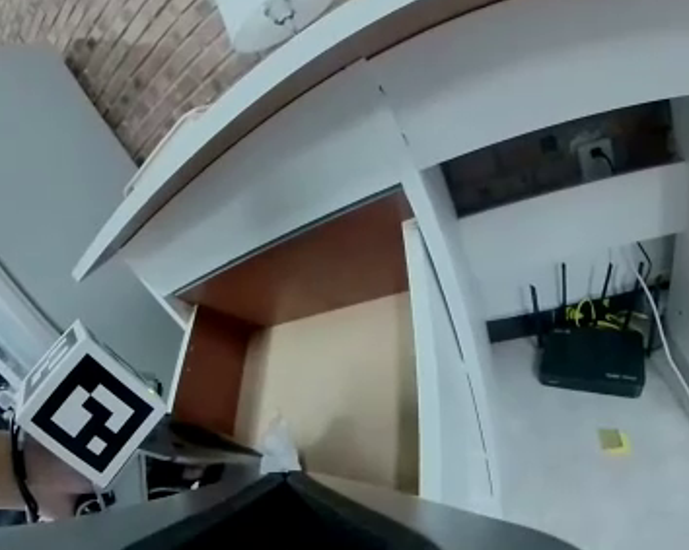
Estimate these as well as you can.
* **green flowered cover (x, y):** No green flowered cover visible.
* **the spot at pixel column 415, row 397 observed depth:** 24.8cm.
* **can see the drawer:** Yes.
